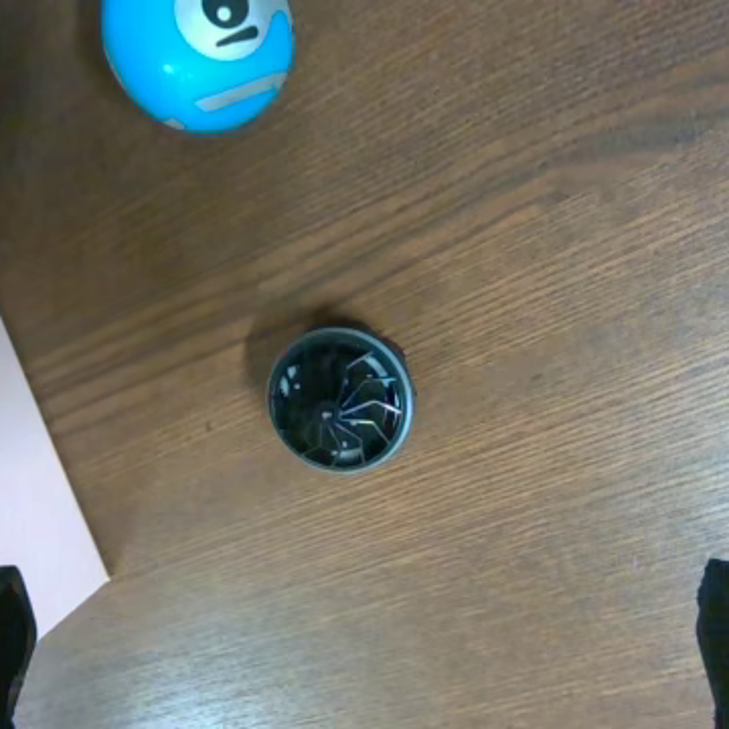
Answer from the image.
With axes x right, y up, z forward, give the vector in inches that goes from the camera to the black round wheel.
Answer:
(-0.1, -0.4, 9.0)
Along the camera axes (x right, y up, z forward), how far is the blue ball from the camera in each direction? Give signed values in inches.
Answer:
(-1.7, 3.5, 7.5)
